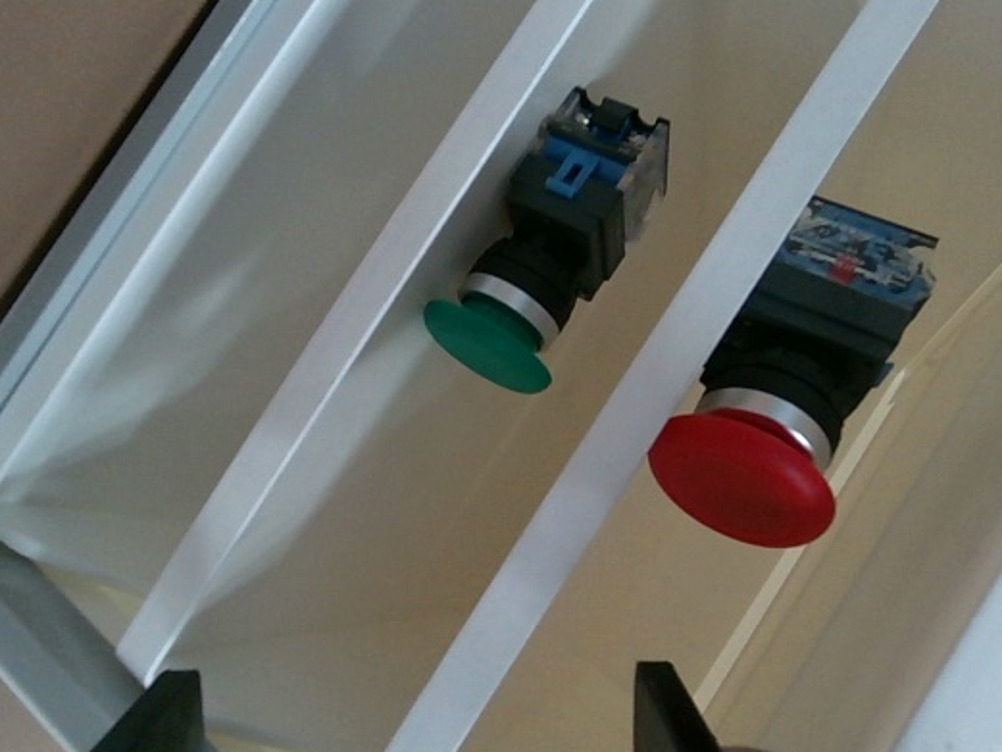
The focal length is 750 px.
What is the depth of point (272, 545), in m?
0.18
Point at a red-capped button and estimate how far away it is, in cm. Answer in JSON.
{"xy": [754, 460], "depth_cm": 14.0}
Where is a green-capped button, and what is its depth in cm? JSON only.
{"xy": [510, 327], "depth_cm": 18.8}
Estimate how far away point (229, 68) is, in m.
0.19
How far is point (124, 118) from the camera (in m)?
0.19
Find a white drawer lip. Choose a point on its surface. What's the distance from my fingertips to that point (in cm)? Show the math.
Where the fingertips would meet: pixel (422, 684), depth ~ 16.4 cm
White drawer lip: pixel (589, 493), depth ~ 14.3 cm
Ahead = object depth - fingertip depth = 14.3 - 16.4 = -2.1 cm
Right of the fingertips ~ 3.3 cm
Down from the fingertips ~ -4.5 cm
Distance = sqrt(ahead**2 + right**2 + down**2) = sqrt((-2.1)**2 + 3.3**2 + (-4.5)**2) = 6.0 cm
